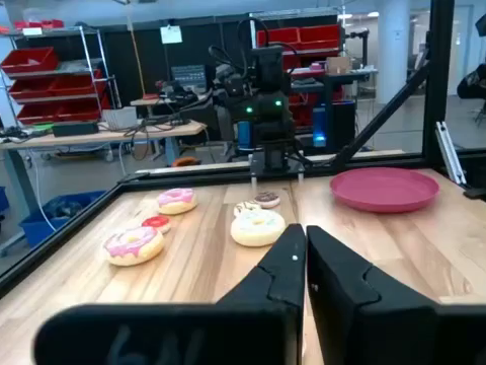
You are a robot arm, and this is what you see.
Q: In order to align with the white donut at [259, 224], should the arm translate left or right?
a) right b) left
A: b
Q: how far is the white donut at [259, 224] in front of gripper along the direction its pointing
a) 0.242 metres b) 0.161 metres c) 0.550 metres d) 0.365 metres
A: d
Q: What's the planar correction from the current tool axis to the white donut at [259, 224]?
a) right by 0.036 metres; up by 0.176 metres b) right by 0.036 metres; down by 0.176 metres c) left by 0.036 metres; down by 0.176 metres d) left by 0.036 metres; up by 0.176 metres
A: c
